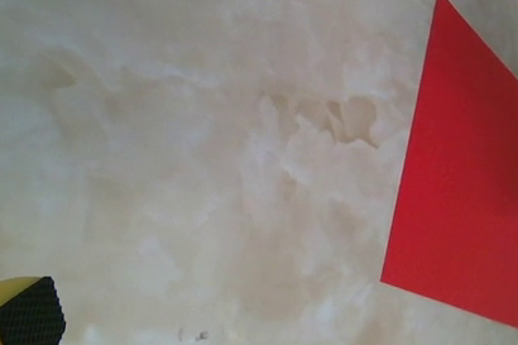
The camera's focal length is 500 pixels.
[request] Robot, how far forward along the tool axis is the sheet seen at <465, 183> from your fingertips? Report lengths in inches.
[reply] Estimated 8.6 in.
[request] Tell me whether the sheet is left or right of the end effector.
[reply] The answer is right.
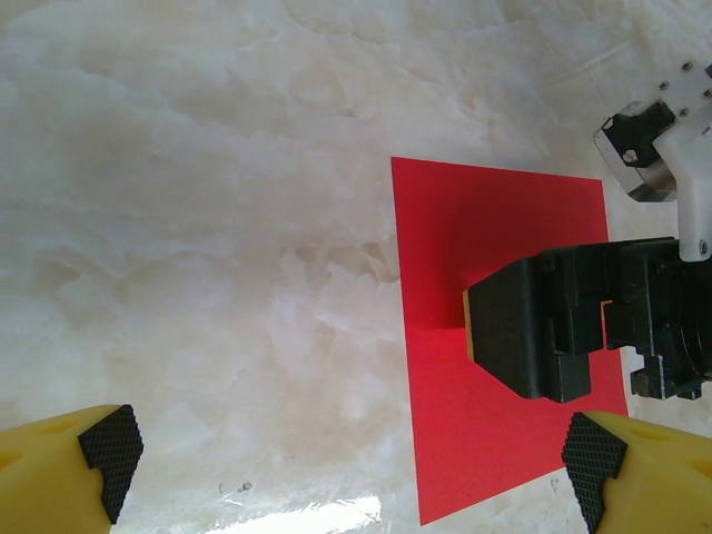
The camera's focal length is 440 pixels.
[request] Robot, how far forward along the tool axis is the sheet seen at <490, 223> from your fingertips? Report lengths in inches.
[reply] Estimated 7.0 in.
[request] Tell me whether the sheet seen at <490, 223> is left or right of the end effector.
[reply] The answer is right.
